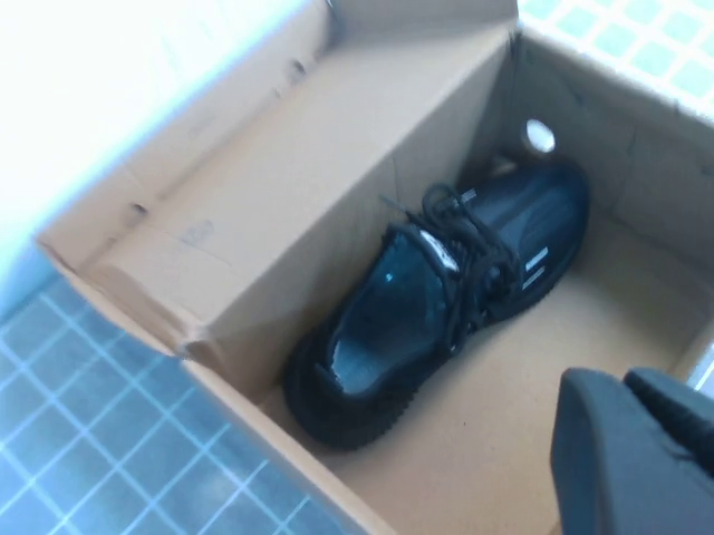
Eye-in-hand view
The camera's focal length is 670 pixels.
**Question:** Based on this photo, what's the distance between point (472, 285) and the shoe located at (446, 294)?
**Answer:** ~0.7 inches

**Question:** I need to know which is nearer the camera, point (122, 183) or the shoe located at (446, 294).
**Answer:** The shoe located at (446, 294)

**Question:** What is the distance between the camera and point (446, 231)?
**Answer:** ~17.6 inches

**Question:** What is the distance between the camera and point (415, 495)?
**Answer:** ~17.3 inches

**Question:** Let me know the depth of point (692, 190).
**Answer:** ~17.7 inches

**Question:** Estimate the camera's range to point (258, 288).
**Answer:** ~15.2 inches

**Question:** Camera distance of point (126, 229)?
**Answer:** ~19.2 inches

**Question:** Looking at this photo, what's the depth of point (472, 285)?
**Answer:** ~16.9 inches

